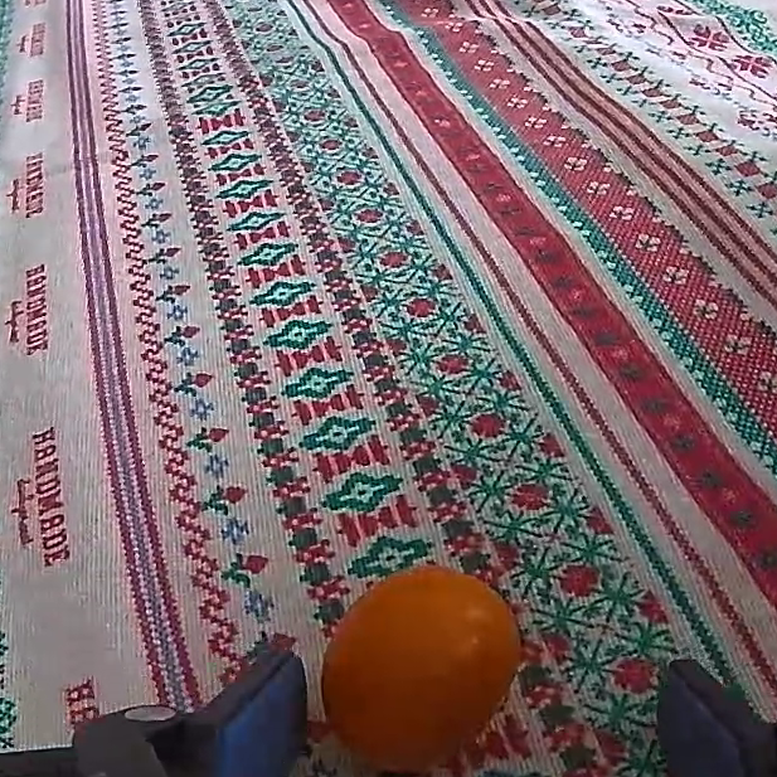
To fit around the orange fruit near [421, 660], the fingers should spread twenty-nine millimetres.
From the look of it, the patterned cloth near [141, 285] is two hundred forty-five millimetres from the camera.
